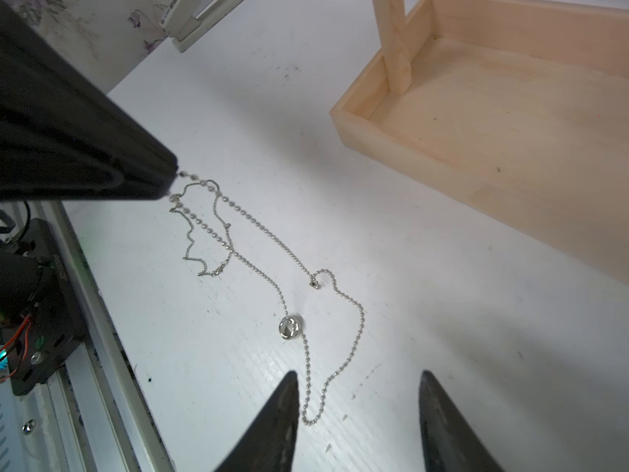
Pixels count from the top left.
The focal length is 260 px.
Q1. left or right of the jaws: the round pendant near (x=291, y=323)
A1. Relative to my fingers, the round pendant near (x=291, y=323) is on my left.

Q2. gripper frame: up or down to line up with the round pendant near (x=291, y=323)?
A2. In gripper coordinates, the vertical direction toward the round pendant near (x=291, y=323) is down.

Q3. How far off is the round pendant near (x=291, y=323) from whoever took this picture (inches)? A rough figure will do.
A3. From the lens, the round pendant near (x=291, y=323) is about 8 inches away.

